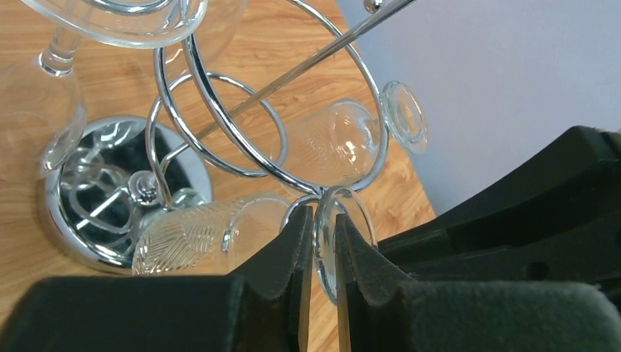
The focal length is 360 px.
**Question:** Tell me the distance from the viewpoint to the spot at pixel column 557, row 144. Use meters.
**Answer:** Close to 0.152 meters.

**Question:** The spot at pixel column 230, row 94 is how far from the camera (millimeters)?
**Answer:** The spot at pixel column 230, row 94 sits about 457 millimeters away.

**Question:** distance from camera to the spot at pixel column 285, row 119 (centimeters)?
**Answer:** About 51.5 centimeters.

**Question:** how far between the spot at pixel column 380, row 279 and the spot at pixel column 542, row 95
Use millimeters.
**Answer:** Somewhere around 709 millimeters.

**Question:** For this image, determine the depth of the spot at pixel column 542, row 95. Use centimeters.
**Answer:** It's about 63.1 centimeters away.

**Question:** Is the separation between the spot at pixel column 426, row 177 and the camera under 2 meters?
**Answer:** Yes.

